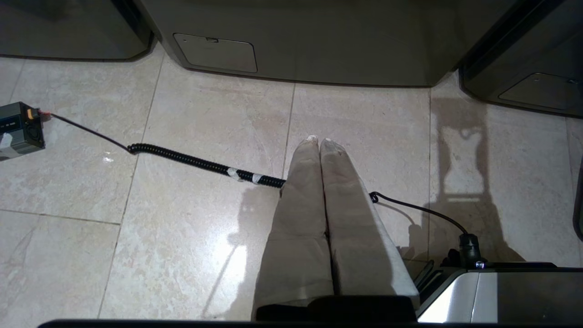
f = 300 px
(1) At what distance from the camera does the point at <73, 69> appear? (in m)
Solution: 0.72 metres
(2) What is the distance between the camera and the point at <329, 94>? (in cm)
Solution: 71 centimetres
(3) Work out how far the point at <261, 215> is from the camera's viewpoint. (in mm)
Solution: 647 millimetres
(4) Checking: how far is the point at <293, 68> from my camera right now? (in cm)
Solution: 65 centimetres
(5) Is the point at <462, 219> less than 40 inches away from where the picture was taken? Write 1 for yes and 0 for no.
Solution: 1
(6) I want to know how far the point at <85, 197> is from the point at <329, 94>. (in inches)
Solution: 23 inches
